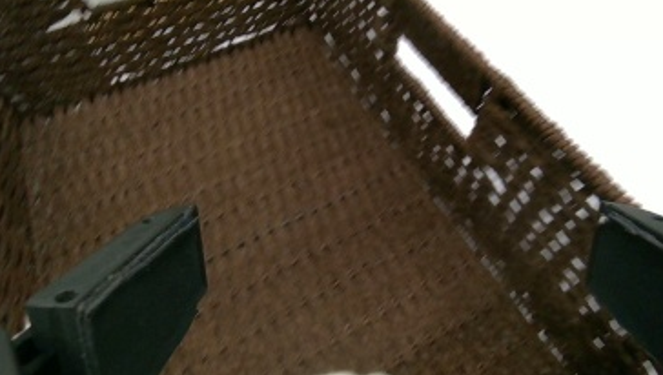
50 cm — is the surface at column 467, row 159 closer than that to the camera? Yes
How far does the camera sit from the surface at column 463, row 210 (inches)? Roughly 9.6 in.
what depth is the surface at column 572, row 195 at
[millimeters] About 156 mm.
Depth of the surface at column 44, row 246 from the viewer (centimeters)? Roughly 26.5 cm from the viewpoint.
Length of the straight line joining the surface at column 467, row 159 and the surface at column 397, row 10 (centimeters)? Around 9.3 cm, point to point.
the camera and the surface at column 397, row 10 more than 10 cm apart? Yes
